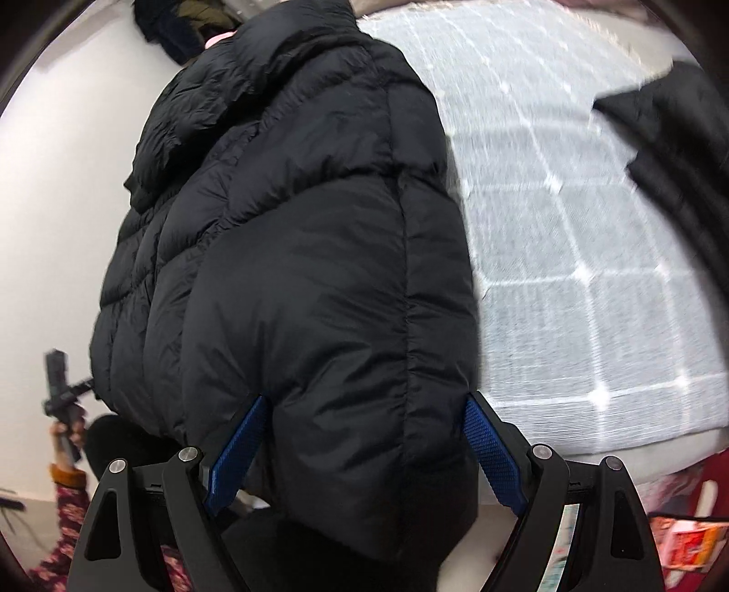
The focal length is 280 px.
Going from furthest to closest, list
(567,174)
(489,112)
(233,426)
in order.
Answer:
1. (489,112)
2. (567,174)
3. (233,426)

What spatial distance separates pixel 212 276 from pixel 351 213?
0.085 m

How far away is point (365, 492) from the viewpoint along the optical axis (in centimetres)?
8.3

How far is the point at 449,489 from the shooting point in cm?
9.1

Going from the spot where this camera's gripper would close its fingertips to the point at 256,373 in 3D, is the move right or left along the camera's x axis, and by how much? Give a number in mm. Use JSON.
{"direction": "left", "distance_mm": 49}

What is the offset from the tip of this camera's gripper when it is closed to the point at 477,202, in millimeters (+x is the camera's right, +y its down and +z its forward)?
(70, -109, 33)

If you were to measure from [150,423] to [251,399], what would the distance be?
266 millimetres

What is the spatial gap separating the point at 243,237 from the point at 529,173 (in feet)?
0.616

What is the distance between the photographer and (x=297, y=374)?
101mm

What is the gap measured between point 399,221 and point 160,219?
0.346m

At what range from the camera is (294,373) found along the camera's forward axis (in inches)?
4.01

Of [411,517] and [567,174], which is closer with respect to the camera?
[411,517]

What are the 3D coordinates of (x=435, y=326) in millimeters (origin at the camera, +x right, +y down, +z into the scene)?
(26, 5, 106)

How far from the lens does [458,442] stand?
0.319ft

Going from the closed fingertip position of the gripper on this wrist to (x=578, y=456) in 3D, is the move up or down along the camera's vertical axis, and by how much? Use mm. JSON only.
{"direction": "down", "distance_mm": 39}

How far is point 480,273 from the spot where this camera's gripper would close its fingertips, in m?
0.090

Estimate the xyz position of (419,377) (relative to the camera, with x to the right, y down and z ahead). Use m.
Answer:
(0.019, 0.023, 0.100)

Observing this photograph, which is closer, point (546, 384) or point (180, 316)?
point (546, 384)

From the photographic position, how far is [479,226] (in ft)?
0.520

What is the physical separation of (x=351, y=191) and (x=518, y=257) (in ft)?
0.329

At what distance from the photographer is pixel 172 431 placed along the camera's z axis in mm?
162

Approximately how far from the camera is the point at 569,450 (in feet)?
0.348

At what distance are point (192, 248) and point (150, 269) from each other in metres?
0.126

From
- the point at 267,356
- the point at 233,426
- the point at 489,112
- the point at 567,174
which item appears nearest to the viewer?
the point at 233,426

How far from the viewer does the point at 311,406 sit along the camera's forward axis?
0.316 ft

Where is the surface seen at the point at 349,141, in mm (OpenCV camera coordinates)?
(-11, -97, 135)

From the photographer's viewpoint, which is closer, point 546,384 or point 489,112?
point 546,384
